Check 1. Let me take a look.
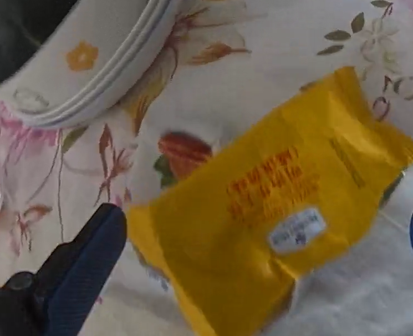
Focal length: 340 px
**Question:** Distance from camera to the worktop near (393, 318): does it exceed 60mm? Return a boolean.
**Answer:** True

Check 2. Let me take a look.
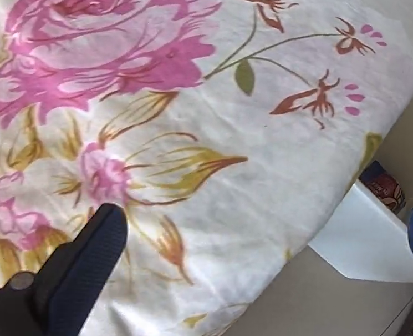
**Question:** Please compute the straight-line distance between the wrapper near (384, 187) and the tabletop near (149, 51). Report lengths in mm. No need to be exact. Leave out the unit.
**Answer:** 416

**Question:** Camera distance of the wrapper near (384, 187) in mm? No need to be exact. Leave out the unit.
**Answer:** 467

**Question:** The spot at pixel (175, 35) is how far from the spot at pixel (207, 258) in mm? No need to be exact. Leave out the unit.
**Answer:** 139

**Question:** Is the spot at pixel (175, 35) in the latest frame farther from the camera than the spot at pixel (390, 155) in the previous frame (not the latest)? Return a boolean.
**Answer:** True

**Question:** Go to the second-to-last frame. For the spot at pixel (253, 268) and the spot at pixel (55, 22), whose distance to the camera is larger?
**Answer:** spot at pixel (55, 22)

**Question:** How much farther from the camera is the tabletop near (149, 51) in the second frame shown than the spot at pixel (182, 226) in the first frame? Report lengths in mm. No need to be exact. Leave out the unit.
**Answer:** 74

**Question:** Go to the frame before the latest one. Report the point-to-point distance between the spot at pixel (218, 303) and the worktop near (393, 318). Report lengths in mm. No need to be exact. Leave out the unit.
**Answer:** 71

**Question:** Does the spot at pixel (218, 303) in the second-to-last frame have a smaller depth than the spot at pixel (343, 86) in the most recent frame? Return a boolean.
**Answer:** True

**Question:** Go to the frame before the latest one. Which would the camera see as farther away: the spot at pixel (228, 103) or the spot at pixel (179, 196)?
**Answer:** spot at pixel (228, 103)

